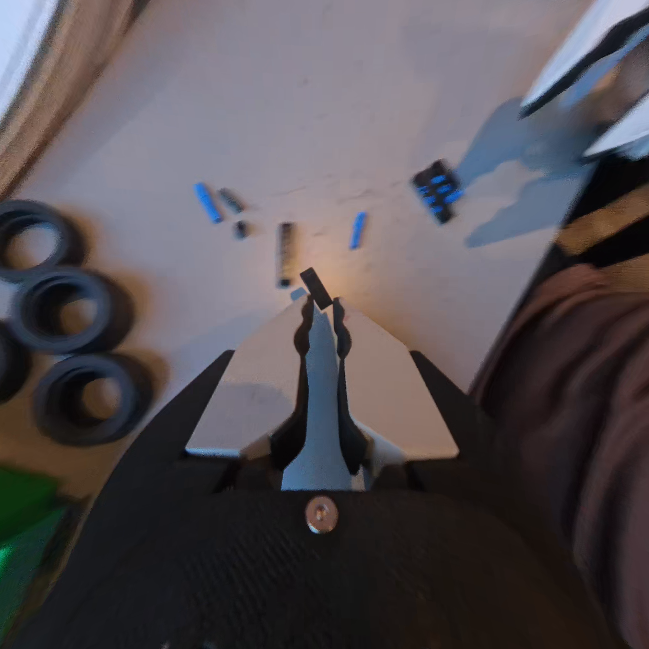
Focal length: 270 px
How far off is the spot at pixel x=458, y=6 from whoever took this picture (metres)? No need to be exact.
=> Around 0.21 m
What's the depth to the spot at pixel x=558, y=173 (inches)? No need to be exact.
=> Around 8 in
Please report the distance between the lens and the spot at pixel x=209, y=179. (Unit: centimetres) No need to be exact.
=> Around 17 cm
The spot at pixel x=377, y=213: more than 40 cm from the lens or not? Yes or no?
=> No
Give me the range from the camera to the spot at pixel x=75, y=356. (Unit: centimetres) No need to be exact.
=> Around 13 cm
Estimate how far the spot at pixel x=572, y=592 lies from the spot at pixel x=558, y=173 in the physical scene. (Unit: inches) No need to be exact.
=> Around 11 in
